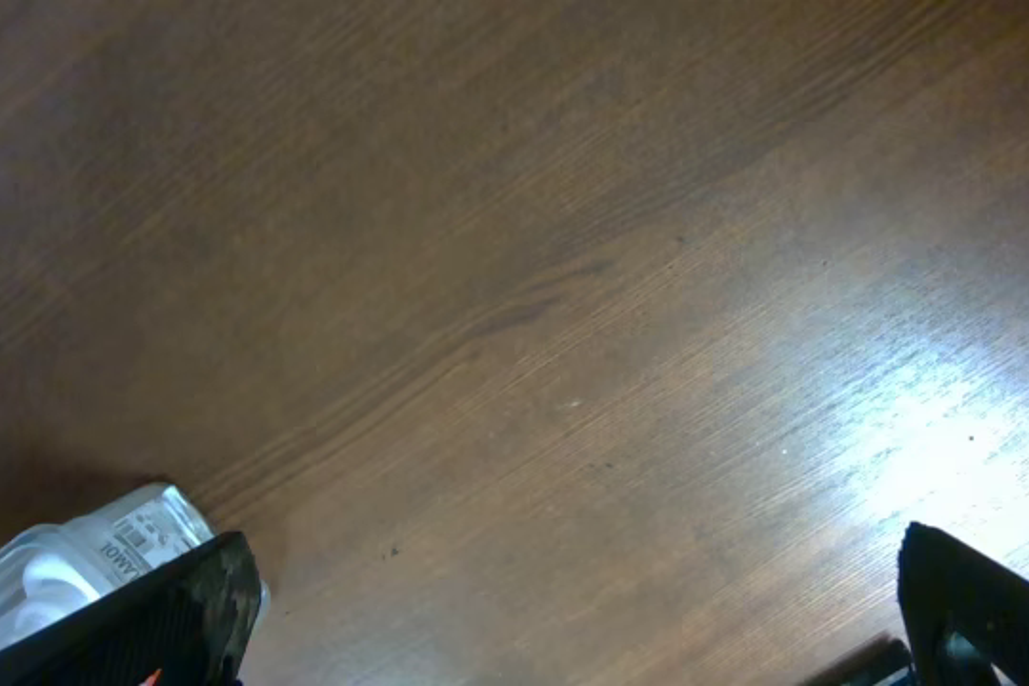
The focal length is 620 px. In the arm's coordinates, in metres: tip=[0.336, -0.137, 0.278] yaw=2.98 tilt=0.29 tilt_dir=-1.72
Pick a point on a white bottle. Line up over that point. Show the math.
White bottle: at (67, 563)
Spot straight below the gripper: (558, 331)
Error right in the image ≈ -0.241 m
Error up in the image ≈ -0.105 m
Image right, in the arm's axes = (cos(yaw), sin(yaw)) = (cos(2.98), sin(2.98)) = (-0.987, 0.161)
Image up, in the arm's axes = (-sin(yaw), cos(yaw)) = (-0.161, -0.987)
Move = error right * image right + error up * image up = -0.241 * (-0.987, 0.161) + (-0.105) * (-0.161, -0.987) = (0.255, 0.065) m
Goal = tip + move = (0.336, -0.137) + (0.255, 0.065) = (0.591, -0.072) m
Distance to move = sqrt(0.255^2 + 0.065^2) = 0.263 m
Lined up before moving (within 0.02 m)? 0.263 >= 0.02, so no
